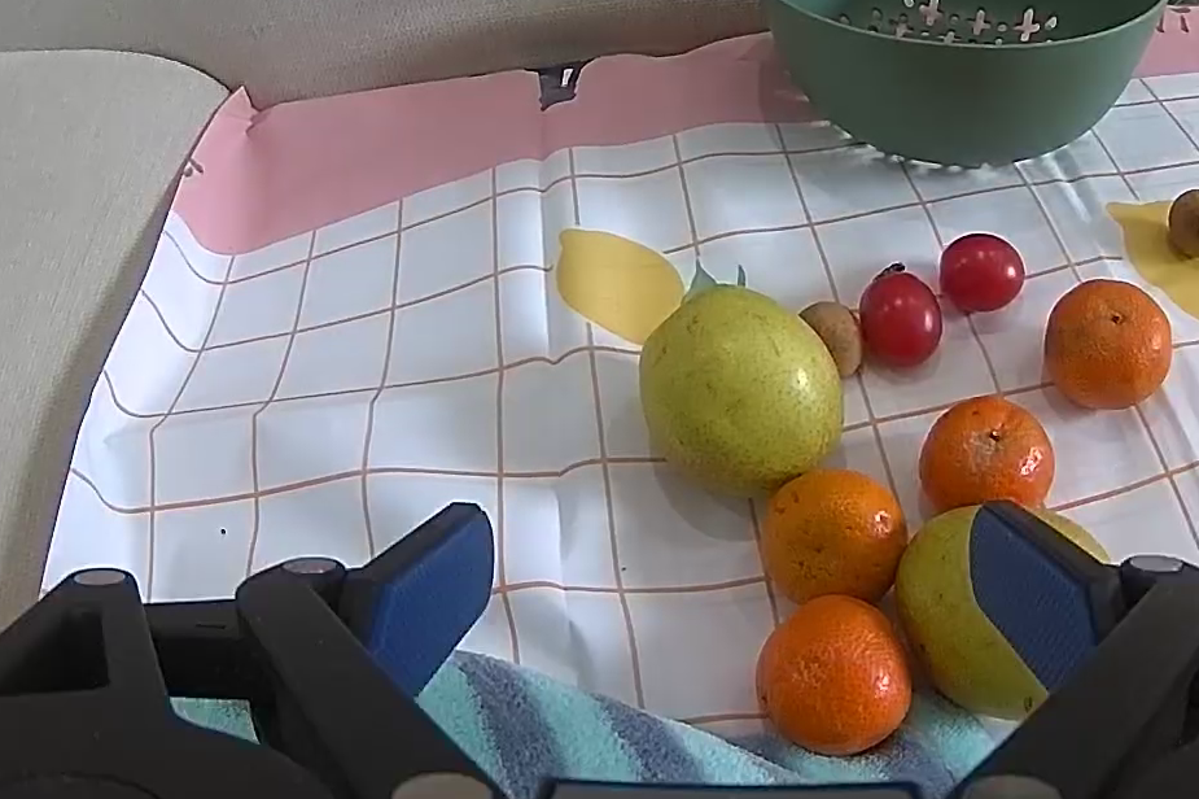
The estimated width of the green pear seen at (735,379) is 6.9 cm.
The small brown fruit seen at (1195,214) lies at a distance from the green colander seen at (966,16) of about 19.6 cm.
